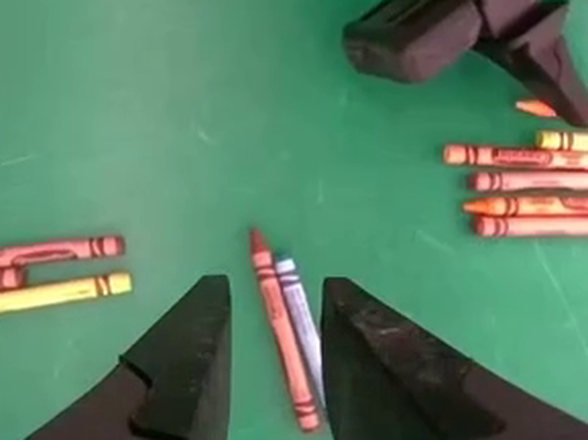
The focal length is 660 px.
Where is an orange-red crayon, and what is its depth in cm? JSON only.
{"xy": [263, 265], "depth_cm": 29.0}
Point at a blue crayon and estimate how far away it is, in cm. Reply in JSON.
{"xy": [296, 296], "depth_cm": 28.9}
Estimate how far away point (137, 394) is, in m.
0.067
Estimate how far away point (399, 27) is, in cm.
24.2
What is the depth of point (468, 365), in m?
0.075
